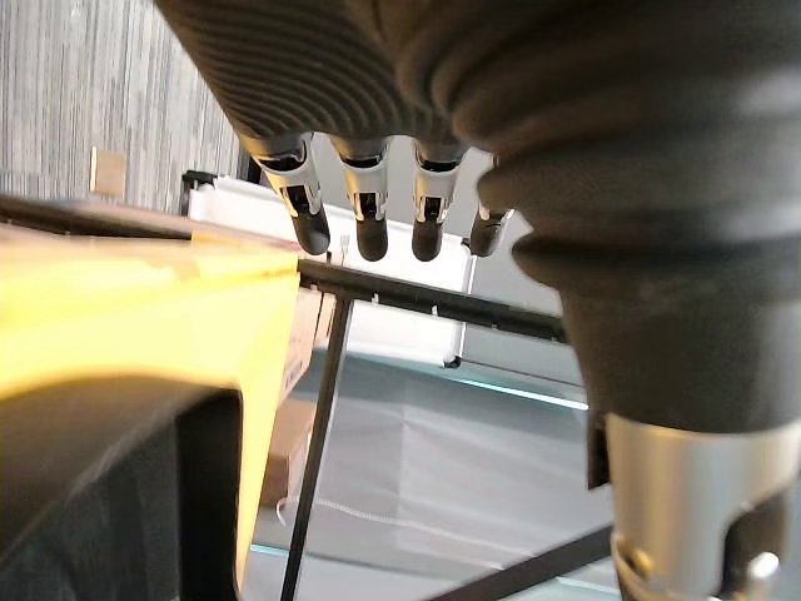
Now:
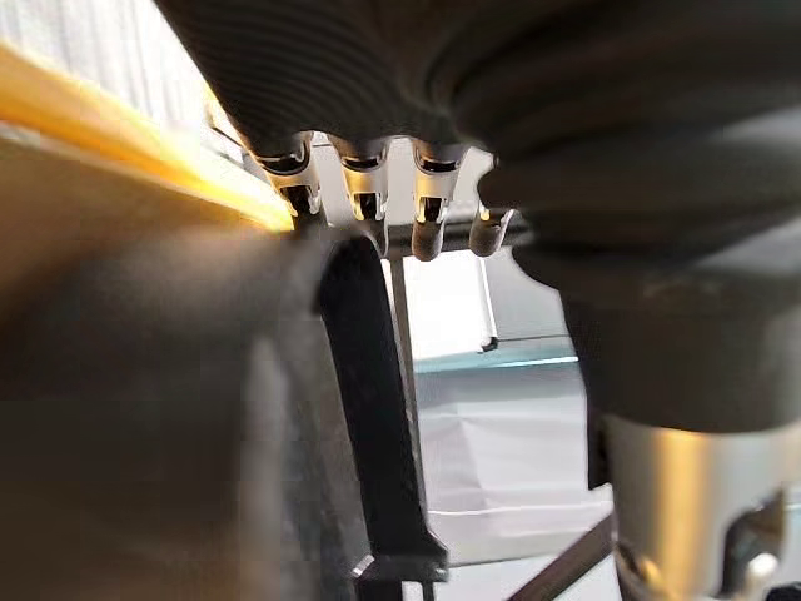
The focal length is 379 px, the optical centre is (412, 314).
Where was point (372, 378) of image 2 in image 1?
[220, 449]
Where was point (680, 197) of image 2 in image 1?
on the gripper
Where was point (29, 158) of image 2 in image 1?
out of view
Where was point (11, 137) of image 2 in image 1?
out of view
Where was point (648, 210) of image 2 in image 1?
on the gripper
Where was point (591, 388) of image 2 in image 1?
on the gripper
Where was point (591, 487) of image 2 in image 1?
on the gripper
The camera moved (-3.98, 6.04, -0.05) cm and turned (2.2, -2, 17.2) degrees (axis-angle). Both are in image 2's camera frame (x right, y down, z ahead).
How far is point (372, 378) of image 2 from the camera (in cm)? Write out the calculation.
In image 1: (220, 449)
Lens distortion: small
Corrected for the turn = (220, 449) rotated by (-2.2, 2, -17.2) degrees = (283, 513)
Disparity in y = 513 − 378 = 135 px
Pixels from centre = 513 − 314 = 199 px
Depth = (focal length × move down − pixels from centre × move ahead) / disparity = (379 × 6.04 − 199 × (-0.05)) / 135 = (2289.16 − (-9.95)) / 135 = 2299.11 / 135 = 17.0 cm
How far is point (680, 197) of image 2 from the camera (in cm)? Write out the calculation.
In image 1: it moves with the camera, so can't triangulate
Depth ≈ 4.3 cm
